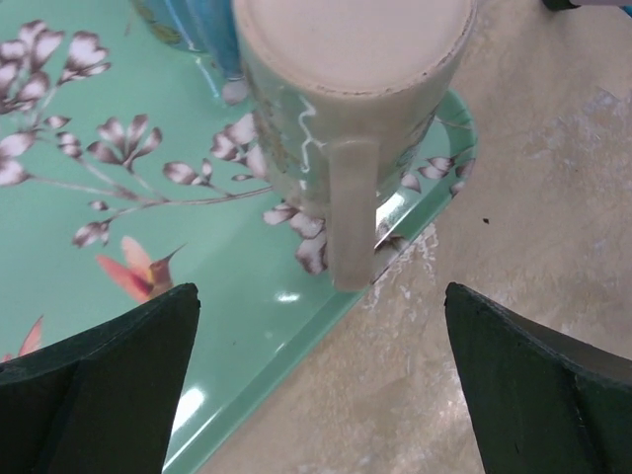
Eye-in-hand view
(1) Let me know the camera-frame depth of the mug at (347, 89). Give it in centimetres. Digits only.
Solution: 12.3
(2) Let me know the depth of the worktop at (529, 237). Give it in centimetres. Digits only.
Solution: 26.0
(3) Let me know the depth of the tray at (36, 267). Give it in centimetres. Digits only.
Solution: 25.5
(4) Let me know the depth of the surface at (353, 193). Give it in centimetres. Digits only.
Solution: 16.1
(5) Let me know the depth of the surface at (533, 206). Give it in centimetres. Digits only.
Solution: 26.3
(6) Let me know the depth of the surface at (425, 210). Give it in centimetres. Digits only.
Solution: 25.4
